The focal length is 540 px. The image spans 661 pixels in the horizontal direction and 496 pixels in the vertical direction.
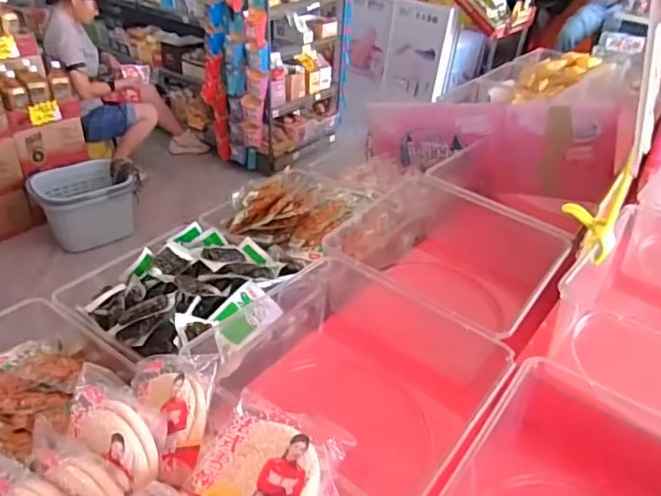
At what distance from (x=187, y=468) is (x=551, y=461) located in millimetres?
503

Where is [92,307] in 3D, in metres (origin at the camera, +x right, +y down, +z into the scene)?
(-0.365, 0.092, 0.808)

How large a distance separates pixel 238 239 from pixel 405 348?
0.354 metres

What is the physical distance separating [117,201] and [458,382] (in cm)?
218.6

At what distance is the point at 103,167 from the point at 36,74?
47.5cm

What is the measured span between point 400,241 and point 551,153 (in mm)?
389

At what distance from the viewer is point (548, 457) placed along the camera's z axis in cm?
72.3

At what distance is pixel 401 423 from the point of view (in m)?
0.725

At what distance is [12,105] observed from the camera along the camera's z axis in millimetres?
2419

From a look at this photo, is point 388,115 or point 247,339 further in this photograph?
point 388,115

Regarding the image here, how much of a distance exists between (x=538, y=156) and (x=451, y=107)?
0.229 m

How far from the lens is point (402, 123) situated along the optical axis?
1398 millimetres

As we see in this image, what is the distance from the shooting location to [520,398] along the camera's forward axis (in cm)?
70.5

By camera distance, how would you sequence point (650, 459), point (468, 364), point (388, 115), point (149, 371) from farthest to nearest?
point (388, 115), point (468, 364), point (650, 459), point (149, 371)

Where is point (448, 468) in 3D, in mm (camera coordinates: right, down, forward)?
(116, 218, 513)

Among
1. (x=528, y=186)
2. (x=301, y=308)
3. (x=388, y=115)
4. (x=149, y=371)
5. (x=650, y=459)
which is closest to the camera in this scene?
(x=149, y=371)

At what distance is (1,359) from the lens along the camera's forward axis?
732 mm

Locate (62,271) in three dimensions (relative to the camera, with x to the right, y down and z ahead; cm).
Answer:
(-126.0, 11.4, 249.3)

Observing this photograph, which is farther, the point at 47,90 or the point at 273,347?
the point at 47,90

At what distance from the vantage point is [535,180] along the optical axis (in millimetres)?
1224

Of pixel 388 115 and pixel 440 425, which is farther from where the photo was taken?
pixel 388 115

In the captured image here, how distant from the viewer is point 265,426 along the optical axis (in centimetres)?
48.8

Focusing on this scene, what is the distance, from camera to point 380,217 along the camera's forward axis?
103.9 cm
